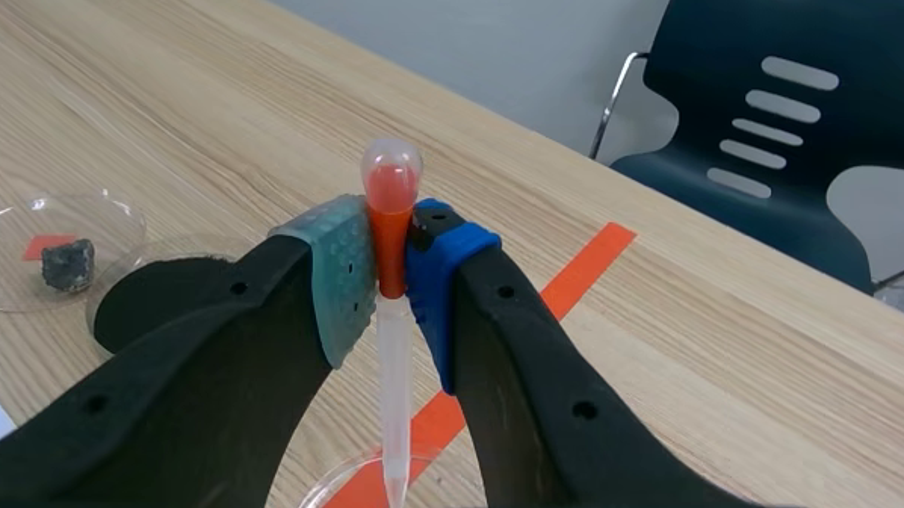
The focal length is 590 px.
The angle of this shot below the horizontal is 41 deg.
